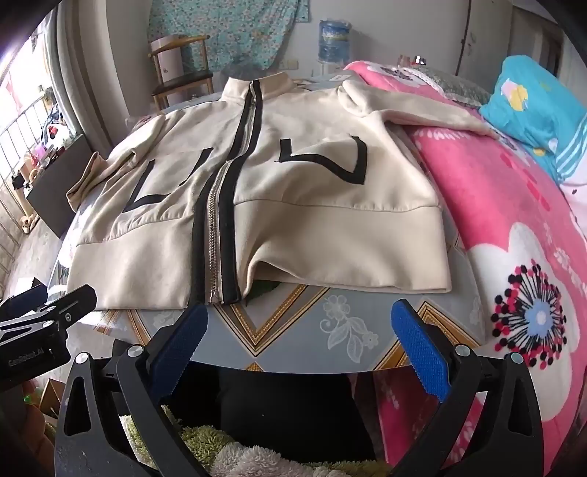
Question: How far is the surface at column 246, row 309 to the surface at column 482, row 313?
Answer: 219 millimeters

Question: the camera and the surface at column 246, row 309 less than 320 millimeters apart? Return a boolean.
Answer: true

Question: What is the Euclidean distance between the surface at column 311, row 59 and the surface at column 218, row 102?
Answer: 1664 millimeters

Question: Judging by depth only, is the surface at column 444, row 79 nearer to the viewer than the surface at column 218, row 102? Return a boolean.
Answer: false

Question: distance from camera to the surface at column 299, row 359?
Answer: 149 millimeters

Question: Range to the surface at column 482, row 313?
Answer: 154 millimeters

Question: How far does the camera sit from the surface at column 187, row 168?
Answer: 276 millimeters

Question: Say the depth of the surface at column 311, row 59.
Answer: 1484 millimeters

